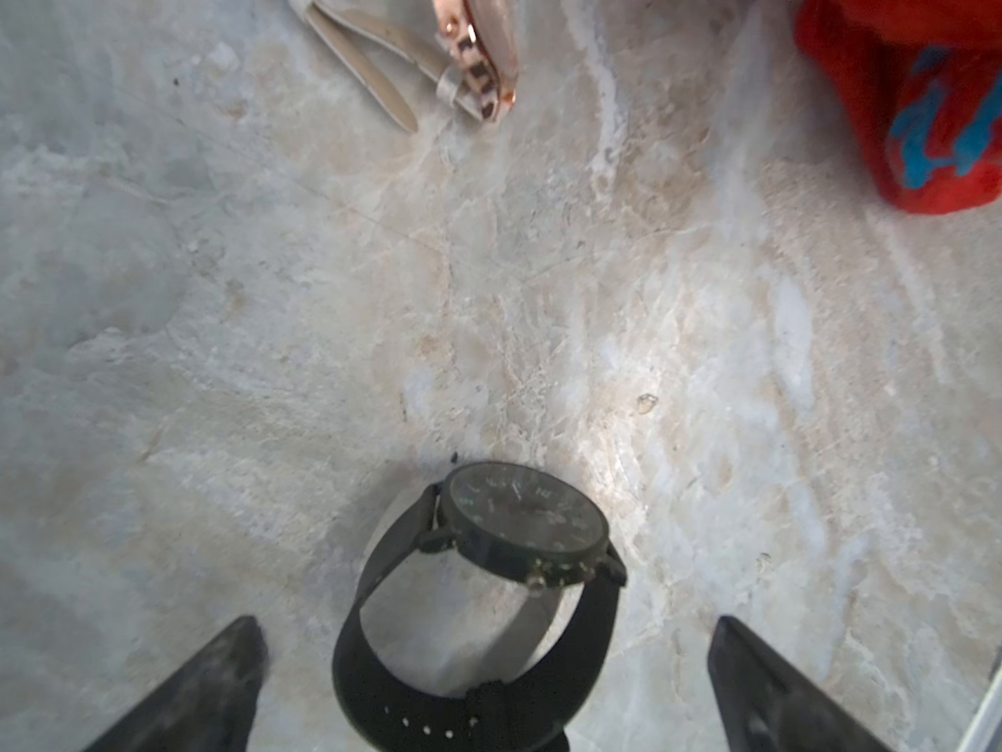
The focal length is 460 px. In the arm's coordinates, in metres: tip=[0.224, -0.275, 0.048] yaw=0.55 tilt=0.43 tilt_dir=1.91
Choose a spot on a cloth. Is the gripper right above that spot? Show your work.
Cloth: pixel (924, 63)
Spot straight below the gripper: (477, 556)
Gap right in the image ~ 0.107 m
Gap up in the image ~ 0.119 m
Image right, in the arm's axes = (cos(yaw), sin(yaw)) = (cos(0.55), sin(0.55)) = (0.853, 0.523)
Image up, in the arm's axes = (-sin(yaw), cos(yaw)) = (-0.523, 0.853)
Move = gap right * image right + gap up * image up = 0.107 * (0.853, 0.523) + 0.119 * (-0.523, 0.853) = (0.029, 0.157) m
New position = tip + move = (0.224, -0.275) + (0.029, 0.157) = (0.253, -0.118) m
Distance to move = sqrt(0.029**2 + 0.157**2) = 0.160 m
Lined up (within 0.02 m)? 0.160 >= 0.02, so no
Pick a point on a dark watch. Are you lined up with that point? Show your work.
Dark watch: pixel (501, 512)
Spot straight below the gripper: (477, 556)
Gap right in the image ~ 0.004 m
Gap up in the image ~ 0.020 m
Image right, in the arm's axes = (cos(yaw), sin(yaw)) = (cos(0.55), sin(0.55)) = (0.853, 0.523)
Image up, in the arm's axes = (-sin(yaw), cos(yaw)) = (-0.523, 0.853)
Move = gap right * image right + gap up * image up = 0.004 * (0.853, 0.523) + 0.020 * (-0.523, 0.853) = (-0.007, 0.019) m
New position = tip + move = (0.224, -0.275) + (-0.007, 0.019) = (0.217, -0.256) m
Distance to move = sqrt((-0.007)**2 + 0.019**2) = 0.02025 m
Lined up (within 0.02 m)? 0.02025 >= 0.02, so no
